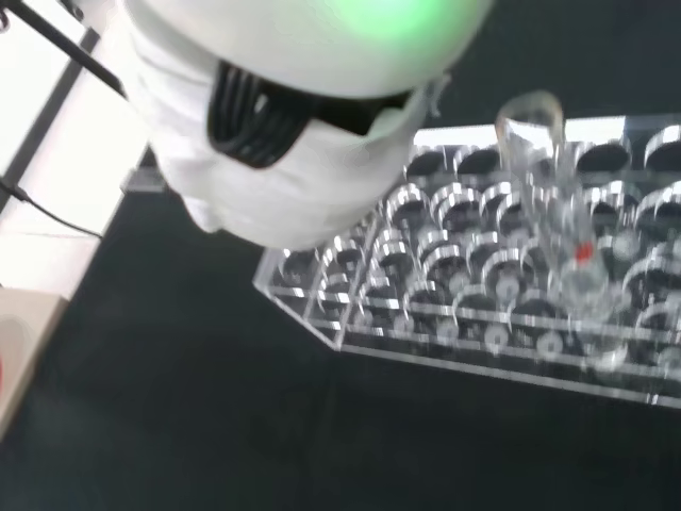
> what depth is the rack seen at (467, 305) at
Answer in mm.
298 mm
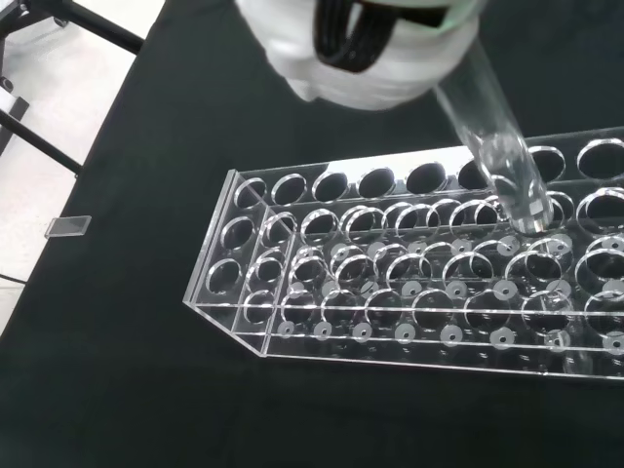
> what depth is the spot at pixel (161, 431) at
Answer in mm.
345 mm
